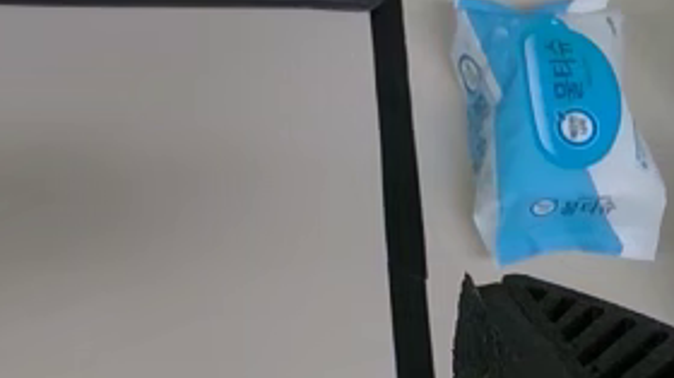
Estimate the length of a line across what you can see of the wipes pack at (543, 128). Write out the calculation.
True size ≈ 7.4 cm
Endpoints: (471, 138), (629, 117)
Size in the image = sqrt((629 - 471)^2 + (138 - 117)^2) = 159 px
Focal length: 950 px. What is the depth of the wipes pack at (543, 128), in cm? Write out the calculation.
Depth = focal length * true size / size in the image = 950 * 7.4 / 159 = 44.2 cm
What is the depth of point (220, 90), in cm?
51.8
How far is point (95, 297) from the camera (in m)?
0.467
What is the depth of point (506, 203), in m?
0.444
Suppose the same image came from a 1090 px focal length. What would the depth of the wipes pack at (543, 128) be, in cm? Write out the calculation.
Depth = focal length * true size / size in the image = 1090 * 7.4 / 159 = 50.7 cm
